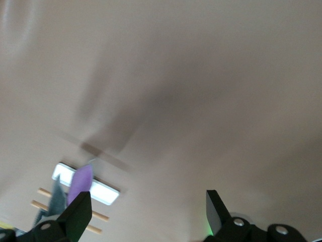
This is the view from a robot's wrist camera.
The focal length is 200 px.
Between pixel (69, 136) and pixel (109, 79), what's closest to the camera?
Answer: Pixel (109, 79).
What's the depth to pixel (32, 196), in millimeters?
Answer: Close to 793 mm.
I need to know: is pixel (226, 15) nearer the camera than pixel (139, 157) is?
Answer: Yes.
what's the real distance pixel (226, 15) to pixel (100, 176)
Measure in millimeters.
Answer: I'd say 585 mm.
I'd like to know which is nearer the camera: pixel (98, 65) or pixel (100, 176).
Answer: Pixel (98, 65) is nearer the lens.
